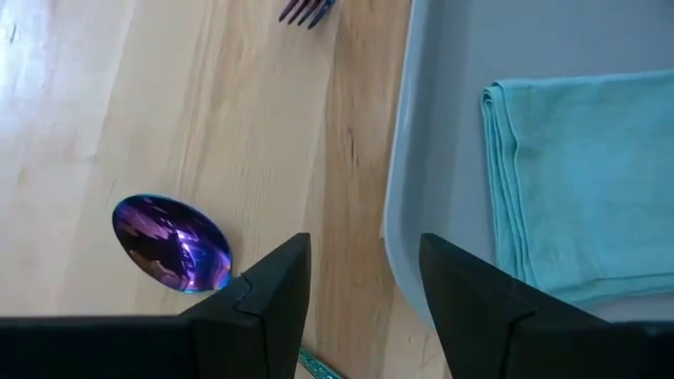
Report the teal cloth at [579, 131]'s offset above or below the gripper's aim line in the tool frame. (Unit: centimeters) 2.3 cm up
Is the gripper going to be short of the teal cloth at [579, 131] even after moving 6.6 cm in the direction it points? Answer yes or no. yes
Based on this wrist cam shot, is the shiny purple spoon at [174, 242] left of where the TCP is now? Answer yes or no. yes
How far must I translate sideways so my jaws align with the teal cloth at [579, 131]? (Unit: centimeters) 12.5 cm right
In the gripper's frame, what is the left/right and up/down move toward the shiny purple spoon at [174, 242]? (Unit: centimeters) 9.4 cm left and 2.7 cm down
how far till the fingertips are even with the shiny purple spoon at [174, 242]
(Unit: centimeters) about 5.6 cm
